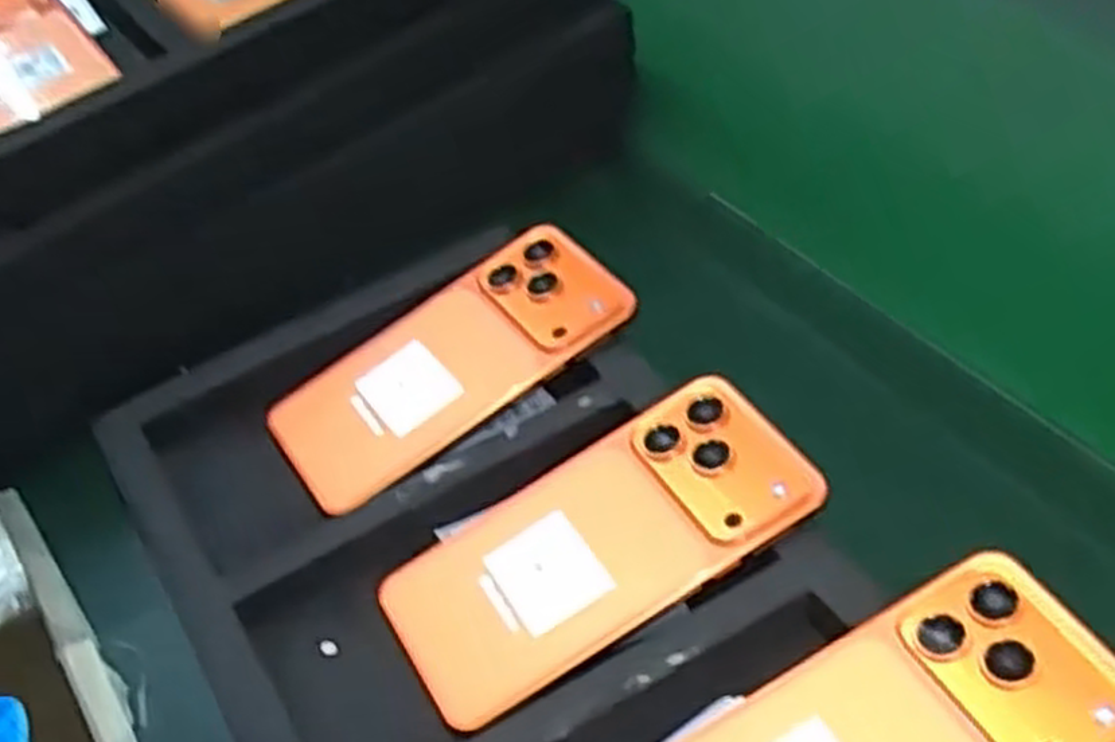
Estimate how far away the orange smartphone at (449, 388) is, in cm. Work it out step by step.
Edges: (294, 471), (598, 261)
Real span across the view: about 16.6 cm
Span in the image = sqrt((598 - 294)^2 + (471 - 261)^2) = 369 px
Focal length: about 1070 px
Distance from the camera = focal length * real span / span in the image = 1070 * 16.6 / 369 = 48.1 cm
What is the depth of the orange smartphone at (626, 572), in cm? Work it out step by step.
Edges: (411, 666), (779, 432)
Real span across the view: about 16.7 cm
Span in the image = sqrt((779 - 411)^2 + (666 - 432)^2) = 436 px
Distance from the camera = focal length * real span / span in the image = 1070 * 16.7 / 436 = 41.0 cm
